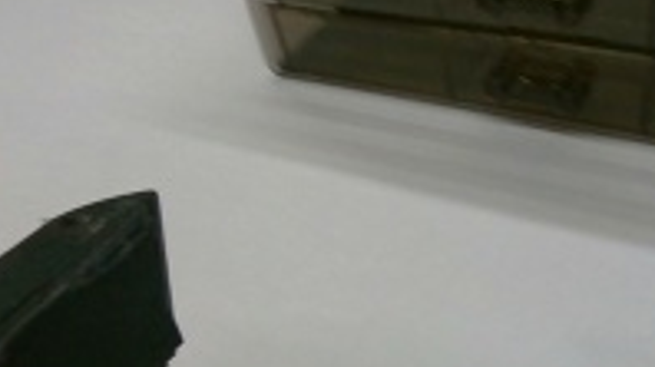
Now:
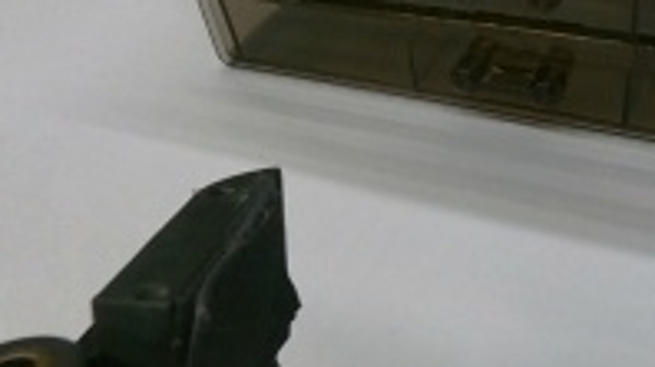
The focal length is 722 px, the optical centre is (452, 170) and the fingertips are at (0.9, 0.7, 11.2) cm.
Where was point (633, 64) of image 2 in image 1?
[651, 76]
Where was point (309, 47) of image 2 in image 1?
[353, 59]
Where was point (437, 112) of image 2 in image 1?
[470, 119]
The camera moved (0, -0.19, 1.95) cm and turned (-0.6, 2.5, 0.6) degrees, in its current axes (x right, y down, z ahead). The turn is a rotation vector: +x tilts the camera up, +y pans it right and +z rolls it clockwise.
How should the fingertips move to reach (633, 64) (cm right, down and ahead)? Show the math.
In image 1: (651, 76)
Lens distortion: small
With the camera's turn undone = (651, 76) rotated by (0.6, -2.5, -0.6) degrees = (617, 67)
Shift in x = 617 − 633 = -16 px
Pixels from centre = 617 − 452 = 165 px
Depth = (focal length × move right − pixels from centre × move ahead) ÷ shift = (722 × 0 − 165 × 1.95) ÷ (-16) = (0 − 321.75) ÷ (-16) = -321.75 ÷ (-16) = 20.1 cm
Right of the camera = (x − centre x) × depth ÷ focal length = (633 − 452) × 20.1 ÷ 722 = 5.0 cm
Down from the camera = (y − centre y) × depth ÷ focal length = (64 − 170) × 20.1 ÷ 722 = -3.0 cm
From the fingertips = (right, down, depth) − fingertips = (5.0, -3.0, 20.1) − (0.9, 0.7, 11.2) = (4.1, -3.7, 8.9) cm
Between the fingers? no
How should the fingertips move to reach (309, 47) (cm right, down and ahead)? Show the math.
In image 1: (353, 59)
Lens distortion: small
With the camera's turn undone = (353, 59) rotated by (0.6, -2.5, -0.6) degrees = (319, 52)
Shift in x = 319 − 309 = 10 px
Pixels from centre = 319 − 452 = -133 px
Depth = (focal length × move right − pixels from centre × move ahead) ÷ shift = (722 × 0 − (-133) × 1.95) ÷ 10 = (0 − (-259.35)) ÷ 10 = 259.35 ÷ 10 = 25.9 cm
Right of the camera = (x − centre x) × depth ÷ focal length = (309 − 452) × 25.9 ÷ 722 = -5.1 cm
Down from the camera = (y − centre y) × depth ÷ focal length = (47 − 170) × 25.9 ÷ 722 = -4.4 cm
From the fingertips = (right, down, depth) − fingertips = (-5.1, -4.4, 25.9) − (0.9, 0.7, 11.2) = (-6.0, -5.1, 14.7) cm
Between the fingers? no
